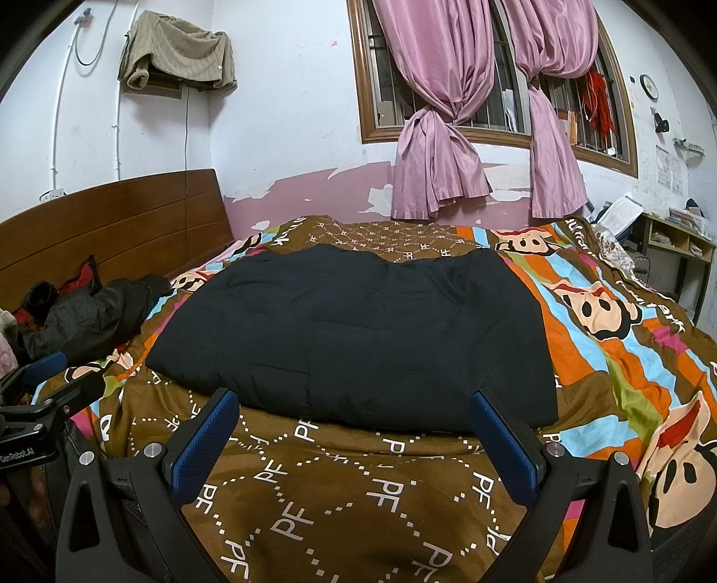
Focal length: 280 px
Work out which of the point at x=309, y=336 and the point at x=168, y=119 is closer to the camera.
The point at x=309, y=336
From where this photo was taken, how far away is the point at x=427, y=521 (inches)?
Around 5.9 inches
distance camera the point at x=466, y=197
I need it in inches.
Around 45.9 inches
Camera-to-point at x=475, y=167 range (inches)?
Around 43.4 inches
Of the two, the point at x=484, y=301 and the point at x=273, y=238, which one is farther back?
The point at x=273, y=238
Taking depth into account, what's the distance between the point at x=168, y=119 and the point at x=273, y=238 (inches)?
Around 36.5 inches
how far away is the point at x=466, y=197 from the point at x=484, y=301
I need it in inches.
Around 42.4 inches
